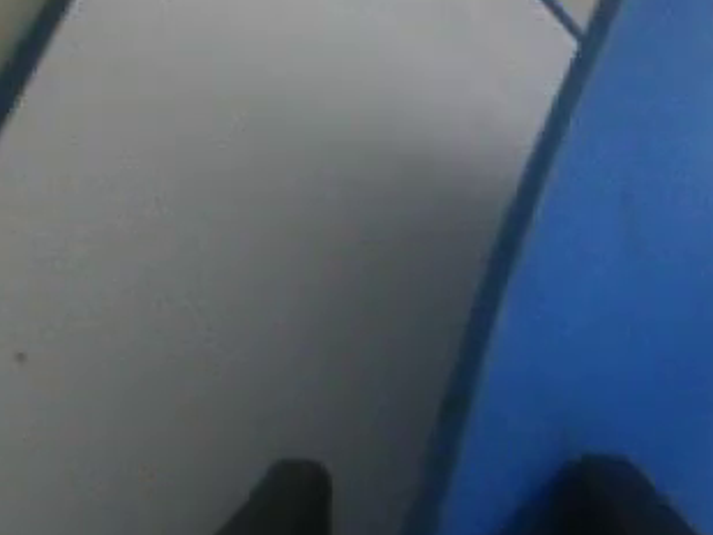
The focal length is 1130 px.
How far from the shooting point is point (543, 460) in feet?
0.356

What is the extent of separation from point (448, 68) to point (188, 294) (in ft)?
0.177

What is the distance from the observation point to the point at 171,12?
0.148 m

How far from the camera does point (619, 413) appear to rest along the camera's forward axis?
4.87 inches

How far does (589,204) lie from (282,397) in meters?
0.067

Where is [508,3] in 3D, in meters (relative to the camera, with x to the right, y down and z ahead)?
(0.024, -0.042, 0.179)

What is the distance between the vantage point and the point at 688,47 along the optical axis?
0.392 ft

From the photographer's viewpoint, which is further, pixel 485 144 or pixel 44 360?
pixel 485 144

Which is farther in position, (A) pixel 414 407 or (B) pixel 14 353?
(A) pixel 414 407

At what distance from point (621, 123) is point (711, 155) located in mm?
29

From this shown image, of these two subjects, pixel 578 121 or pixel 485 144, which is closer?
pixel 578 121

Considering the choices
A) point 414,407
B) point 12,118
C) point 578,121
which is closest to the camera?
point 578,121

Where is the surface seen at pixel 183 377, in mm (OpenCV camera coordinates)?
(-22, 14, 151)

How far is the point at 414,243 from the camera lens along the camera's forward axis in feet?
0.564

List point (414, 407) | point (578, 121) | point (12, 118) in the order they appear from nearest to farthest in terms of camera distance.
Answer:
point (578, 121) → point (12, 118) → point (414, 407)

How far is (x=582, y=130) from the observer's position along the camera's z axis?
0.103 metres

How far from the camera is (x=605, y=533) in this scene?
0.100 metres

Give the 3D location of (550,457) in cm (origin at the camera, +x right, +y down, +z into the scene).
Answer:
(1.9, 1.9, 11.0)

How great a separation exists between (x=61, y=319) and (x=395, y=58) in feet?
0.199

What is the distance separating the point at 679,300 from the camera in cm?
13.4

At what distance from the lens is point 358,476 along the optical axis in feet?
0.555

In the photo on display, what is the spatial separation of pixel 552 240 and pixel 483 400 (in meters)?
0.017
